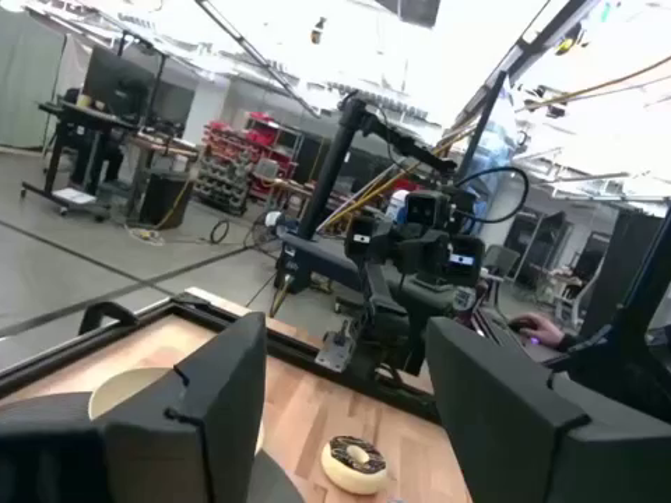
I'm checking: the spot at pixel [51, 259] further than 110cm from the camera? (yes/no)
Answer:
yes
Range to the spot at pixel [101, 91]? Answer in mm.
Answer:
3161mm
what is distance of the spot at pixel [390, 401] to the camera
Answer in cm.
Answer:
62.9cm
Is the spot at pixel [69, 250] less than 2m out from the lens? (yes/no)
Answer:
no
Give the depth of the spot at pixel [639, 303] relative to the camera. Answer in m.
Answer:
0.704m
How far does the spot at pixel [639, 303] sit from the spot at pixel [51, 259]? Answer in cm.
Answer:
282.6cm
